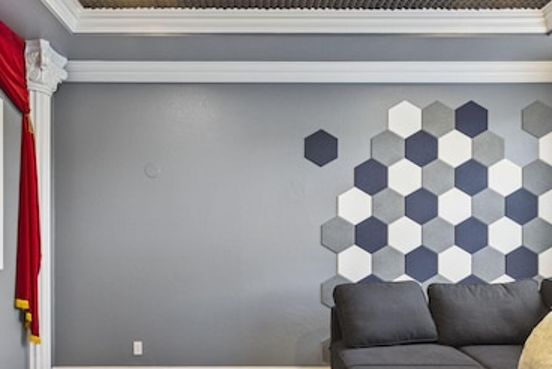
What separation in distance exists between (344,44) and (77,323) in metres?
2.96

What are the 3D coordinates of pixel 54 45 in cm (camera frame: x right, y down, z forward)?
(-163, -100, 353)

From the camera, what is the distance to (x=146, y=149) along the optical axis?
3823mm

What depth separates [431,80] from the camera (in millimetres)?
3938

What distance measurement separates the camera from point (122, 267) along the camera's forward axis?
3.69 meters

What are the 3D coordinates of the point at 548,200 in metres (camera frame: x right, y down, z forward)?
(2.21, 0.15, 3.91)

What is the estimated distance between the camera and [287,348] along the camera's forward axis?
11.9 feet

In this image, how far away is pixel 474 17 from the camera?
3.38 meters

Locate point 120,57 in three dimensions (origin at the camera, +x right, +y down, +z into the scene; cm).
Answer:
(-121, -97, 375)

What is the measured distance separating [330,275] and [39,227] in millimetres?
2228

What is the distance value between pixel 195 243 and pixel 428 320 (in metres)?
1.85

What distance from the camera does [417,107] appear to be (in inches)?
156

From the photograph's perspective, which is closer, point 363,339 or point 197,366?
point 363,339

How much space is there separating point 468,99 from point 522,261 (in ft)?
4.56

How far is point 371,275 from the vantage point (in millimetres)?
3775

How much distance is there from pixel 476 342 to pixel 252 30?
248cm

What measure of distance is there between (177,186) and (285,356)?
1621 millimetres

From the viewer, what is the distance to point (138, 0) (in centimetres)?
315

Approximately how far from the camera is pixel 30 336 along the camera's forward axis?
3.17 metres

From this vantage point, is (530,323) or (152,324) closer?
(530,323)

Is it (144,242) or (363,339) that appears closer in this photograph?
(363,339)
